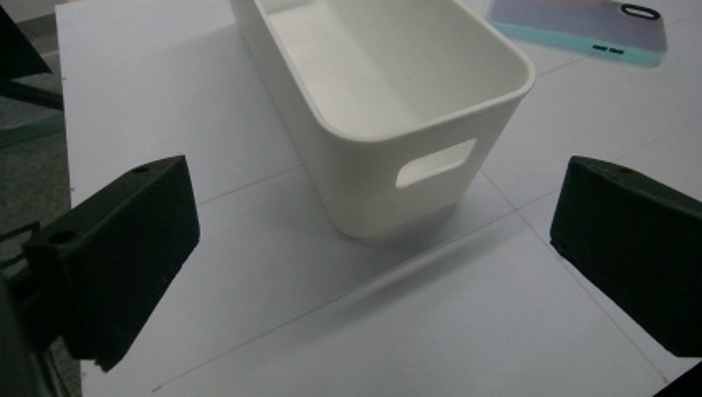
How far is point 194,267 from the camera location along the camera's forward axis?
204 mm

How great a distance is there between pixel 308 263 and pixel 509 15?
303mm

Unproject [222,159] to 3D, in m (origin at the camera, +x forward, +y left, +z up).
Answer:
(0.247, 0.088, 0.027)

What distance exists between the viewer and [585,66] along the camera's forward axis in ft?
0.984

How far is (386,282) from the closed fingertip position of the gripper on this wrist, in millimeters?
105

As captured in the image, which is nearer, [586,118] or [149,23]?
[586,118]

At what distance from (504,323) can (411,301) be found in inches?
1.92

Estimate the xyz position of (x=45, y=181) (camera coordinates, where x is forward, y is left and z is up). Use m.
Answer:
(1.046, 0.897, 0.052)

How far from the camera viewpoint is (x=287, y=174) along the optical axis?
240 mm

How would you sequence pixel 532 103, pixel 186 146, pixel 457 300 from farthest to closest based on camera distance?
1. pixel 532 103
2. pixel 186 146
3. pixel 457 300

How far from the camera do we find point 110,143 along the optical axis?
0.255 meters

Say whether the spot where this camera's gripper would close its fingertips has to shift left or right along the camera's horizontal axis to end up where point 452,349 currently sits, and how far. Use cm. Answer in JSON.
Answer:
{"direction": "right", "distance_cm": 4.6}

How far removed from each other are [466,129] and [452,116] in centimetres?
1.6

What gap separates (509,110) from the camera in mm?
151

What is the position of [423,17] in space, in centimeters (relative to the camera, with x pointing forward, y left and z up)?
(21.1, -4.2, 10.7)

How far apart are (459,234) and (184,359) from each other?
0.163 meters

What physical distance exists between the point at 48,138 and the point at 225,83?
1.217 m

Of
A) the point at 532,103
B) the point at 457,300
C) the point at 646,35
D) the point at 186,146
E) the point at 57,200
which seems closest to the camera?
the point at 457,300

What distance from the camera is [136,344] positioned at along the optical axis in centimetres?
18.1

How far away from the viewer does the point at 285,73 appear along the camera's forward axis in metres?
0.168

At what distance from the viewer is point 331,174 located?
0.161 metres

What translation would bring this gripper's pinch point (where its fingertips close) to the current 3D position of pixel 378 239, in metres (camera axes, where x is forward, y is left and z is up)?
(0.106, -0.011, -0.029)

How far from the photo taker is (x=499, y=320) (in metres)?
0.188

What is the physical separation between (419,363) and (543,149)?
0.563 feet

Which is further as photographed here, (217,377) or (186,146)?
(186,146)

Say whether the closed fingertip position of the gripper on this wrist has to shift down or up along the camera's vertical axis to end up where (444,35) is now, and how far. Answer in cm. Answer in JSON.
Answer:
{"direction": "up", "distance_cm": 8.6}

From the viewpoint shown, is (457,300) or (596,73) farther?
(596,73)
